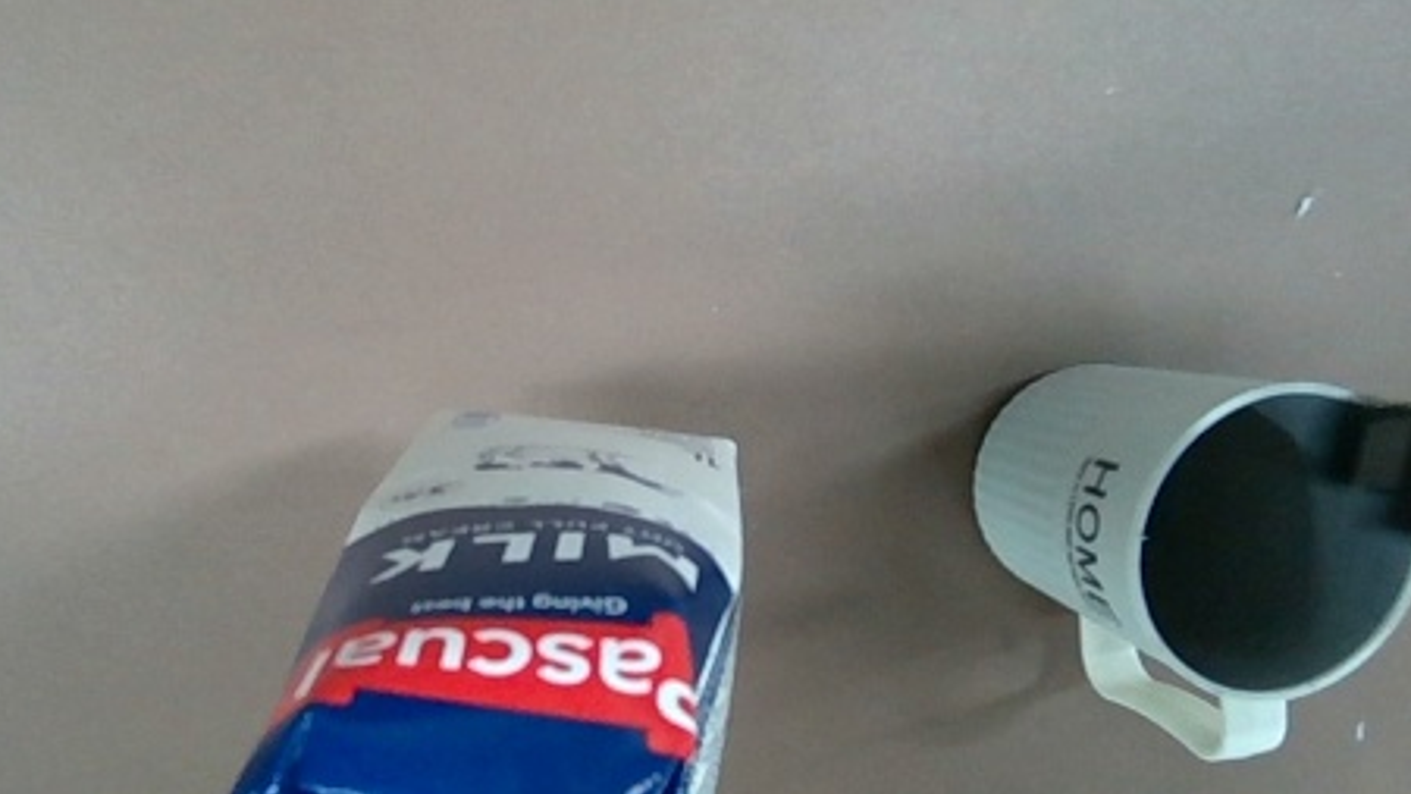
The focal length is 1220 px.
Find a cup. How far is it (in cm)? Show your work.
Pixel: (1290, 600)
Endpoints: (1092, 366), (1328, 687)
Size in pixels = sqrt((1328 - 1092)^2 + (687 - 366)^2) = 398 px
Physical size ≈ 10.9 cm
Depth = focal length * physical size / size in pixels = 1220 * 10.9 / 398 = 33.4 cm
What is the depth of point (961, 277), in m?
0.385
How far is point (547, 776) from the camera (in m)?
0.122
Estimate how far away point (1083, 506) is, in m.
0.324
